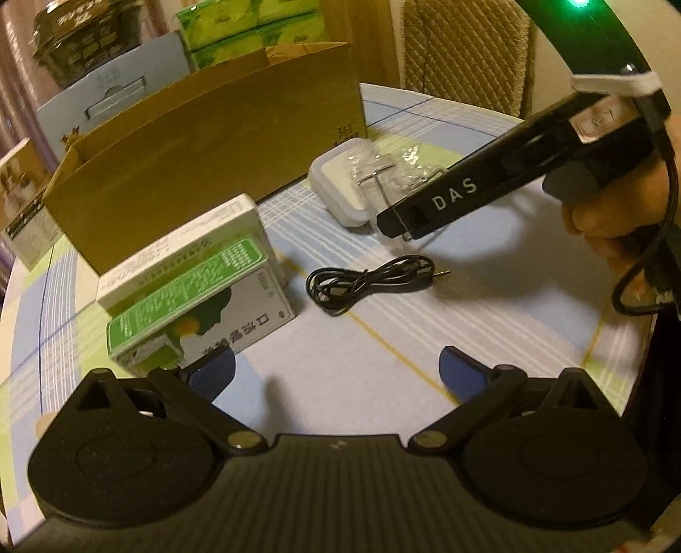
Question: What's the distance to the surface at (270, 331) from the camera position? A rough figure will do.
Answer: 0.20 m

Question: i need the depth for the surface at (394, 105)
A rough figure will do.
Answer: 0.44 m

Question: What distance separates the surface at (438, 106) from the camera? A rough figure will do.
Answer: 0.43 m

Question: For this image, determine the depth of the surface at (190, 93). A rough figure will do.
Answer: 0.36 m

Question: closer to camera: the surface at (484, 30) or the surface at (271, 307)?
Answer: The surface at (271, 307)

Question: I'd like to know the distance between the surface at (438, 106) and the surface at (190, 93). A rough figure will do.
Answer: 0.37 m

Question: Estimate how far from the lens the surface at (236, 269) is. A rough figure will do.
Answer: 0.17 m

